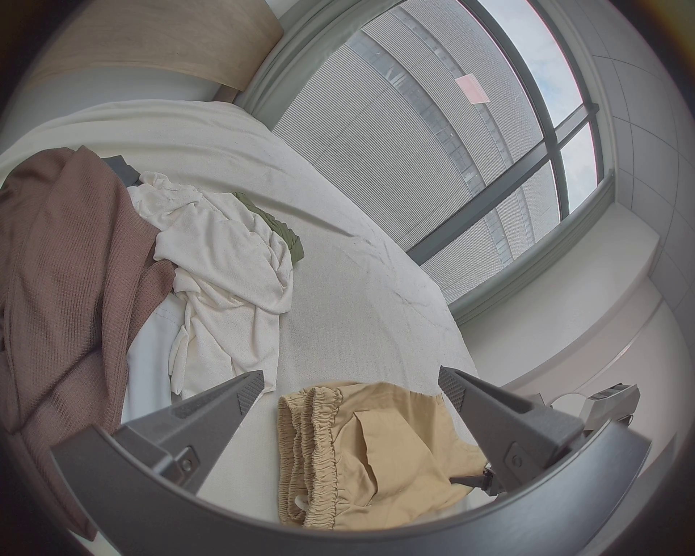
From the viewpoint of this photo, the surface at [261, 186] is 396 mm away.
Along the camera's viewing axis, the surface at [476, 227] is 1284 mm out.
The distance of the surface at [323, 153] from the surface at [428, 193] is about 763 mm.
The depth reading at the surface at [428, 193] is 1194 mm.
